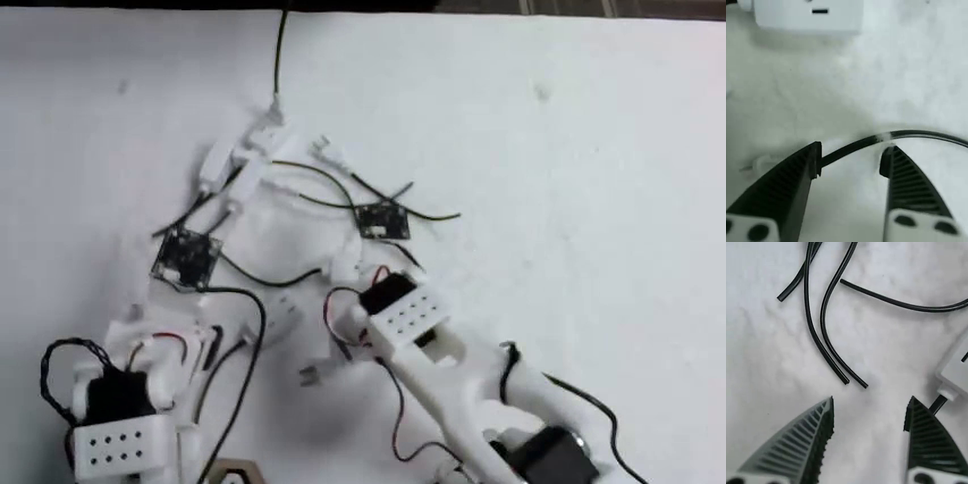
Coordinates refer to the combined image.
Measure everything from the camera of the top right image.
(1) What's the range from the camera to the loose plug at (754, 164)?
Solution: Roughly 5.5 inches
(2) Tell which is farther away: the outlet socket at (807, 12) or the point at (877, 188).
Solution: The point at (877, 188)
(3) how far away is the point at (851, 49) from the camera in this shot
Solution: Roughly 4.4 inches
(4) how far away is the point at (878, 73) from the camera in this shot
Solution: Roughly 4.6 inches
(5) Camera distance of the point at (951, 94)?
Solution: Roughly 4.7 inches
